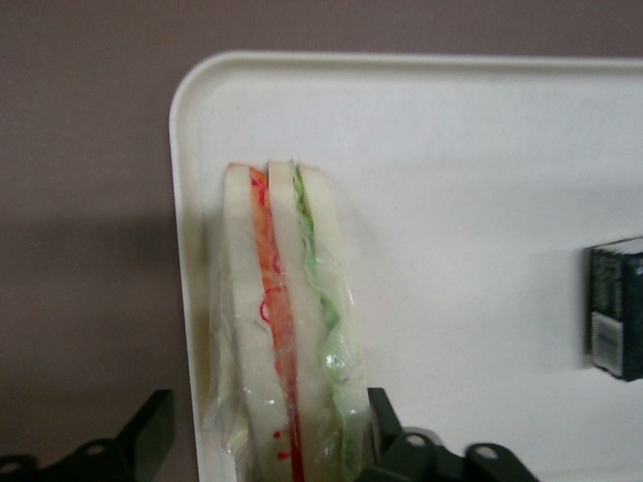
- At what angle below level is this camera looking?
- 80 deg.
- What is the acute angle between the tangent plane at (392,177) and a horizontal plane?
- 0 deg.
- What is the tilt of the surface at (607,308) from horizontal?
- 87 deg.
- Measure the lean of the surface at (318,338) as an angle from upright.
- 44 deg.
